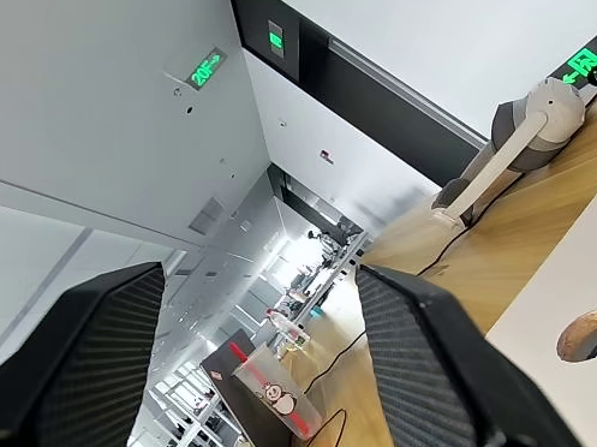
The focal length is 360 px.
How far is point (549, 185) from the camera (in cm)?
52.3
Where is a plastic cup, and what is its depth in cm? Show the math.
Pixel: (263, 374)
Edge pixels: (247, 358), (317, 428)
Size in the image = sqrt((317 - 247)**2 + (428 - 358)**2) = 99 px
True size ~ 17.6 cm
Depth = focal length * true size / size in the image = 360 * 17.6 / 99 = 64.0 cm
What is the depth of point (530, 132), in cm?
55.5
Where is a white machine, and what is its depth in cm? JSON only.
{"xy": [533, 126], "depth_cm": 55.0}
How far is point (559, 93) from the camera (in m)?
0.55
